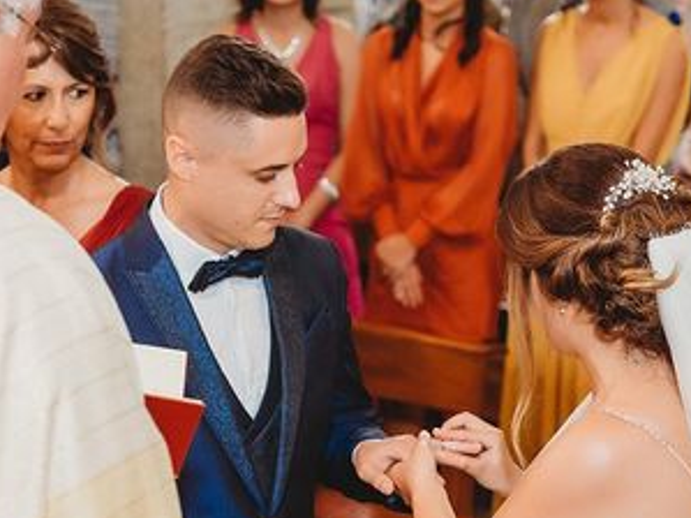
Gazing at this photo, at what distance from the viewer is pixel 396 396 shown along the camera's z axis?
5.63m

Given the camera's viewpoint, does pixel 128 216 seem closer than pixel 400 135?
Yes

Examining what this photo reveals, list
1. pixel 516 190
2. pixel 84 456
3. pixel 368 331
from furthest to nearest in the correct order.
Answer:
1. pixel 368 331
2. pixel 516 190
3. pixel 84 456

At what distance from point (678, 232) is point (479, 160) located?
305cm

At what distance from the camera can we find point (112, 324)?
2.18 meters

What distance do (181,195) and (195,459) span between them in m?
0.40

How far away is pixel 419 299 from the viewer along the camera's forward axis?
616cm

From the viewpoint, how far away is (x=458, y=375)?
5.56m

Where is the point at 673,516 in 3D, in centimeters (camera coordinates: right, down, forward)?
(45, 36, 299)

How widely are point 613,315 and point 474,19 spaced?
315cm

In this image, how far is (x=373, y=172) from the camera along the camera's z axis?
6.18 m

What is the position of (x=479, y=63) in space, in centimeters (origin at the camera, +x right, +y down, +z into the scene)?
(37, -54, 603)

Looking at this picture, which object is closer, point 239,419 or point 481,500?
point 239,419

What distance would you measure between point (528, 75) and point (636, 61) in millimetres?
850

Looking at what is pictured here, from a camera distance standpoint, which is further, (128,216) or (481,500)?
(481,500)

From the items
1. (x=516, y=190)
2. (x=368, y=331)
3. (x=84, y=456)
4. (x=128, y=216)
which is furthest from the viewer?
(x=368, y=331)

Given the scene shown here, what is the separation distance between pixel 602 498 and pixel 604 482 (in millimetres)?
25

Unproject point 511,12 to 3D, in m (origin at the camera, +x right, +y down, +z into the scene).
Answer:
(0.54, -0.80, 7.12)

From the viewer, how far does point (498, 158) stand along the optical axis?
6.03 m

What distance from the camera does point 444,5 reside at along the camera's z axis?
6.06 m

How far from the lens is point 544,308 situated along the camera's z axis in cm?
301

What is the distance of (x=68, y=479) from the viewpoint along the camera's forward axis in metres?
2.13

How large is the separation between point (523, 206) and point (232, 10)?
3.92 m
